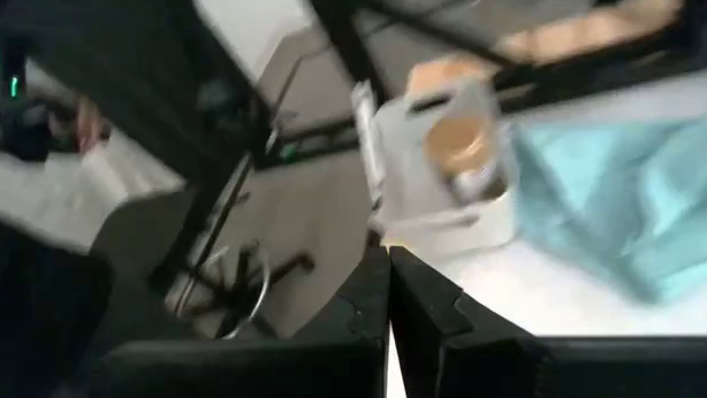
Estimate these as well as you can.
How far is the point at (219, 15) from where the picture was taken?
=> about 323.4 centimeters
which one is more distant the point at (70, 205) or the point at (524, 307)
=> the point at (70, 205)
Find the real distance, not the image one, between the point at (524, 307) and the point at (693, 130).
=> about 20.3 centimeters
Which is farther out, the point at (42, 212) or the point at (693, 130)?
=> the point at (42, 212)
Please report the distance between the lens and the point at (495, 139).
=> about 34.4 centimeters
